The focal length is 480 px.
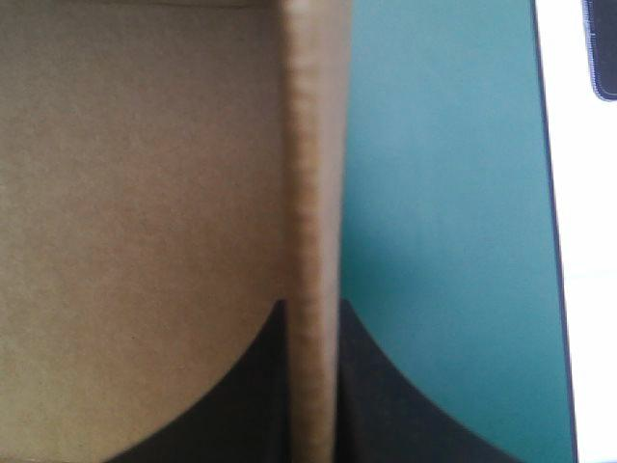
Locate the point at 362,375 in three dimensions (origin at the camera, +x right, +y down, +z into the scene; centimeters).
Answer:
(1.0, 2.9, 8.4)

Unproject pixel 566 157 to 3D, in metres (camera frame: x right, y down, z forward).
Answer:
(0.103, -0.020, 0.191)

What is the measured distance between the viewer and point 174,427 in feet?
0.219

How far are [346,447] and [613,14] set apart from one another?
0.199 m

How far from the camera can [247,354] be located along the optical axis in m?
0.091

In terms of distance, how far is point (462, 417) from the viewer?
18.6 cm

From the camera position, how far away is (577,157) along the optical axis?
191 mm

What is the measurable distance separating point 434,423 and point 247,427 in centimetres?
2.7

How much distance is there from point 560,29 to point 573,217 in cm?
7.4

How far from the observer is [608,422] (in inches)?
7.71

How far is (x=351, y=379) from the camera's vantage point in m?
0.082

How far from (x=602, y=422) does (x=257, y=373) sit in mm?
181

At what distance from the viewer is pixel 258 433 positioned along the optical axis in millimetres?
65

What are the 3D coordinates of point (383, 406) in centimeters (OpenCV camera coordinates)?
(1.2, 3.1, 7.4)

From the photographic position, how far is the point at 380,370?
86mm

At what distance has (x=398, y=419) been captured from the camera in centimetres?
7.1
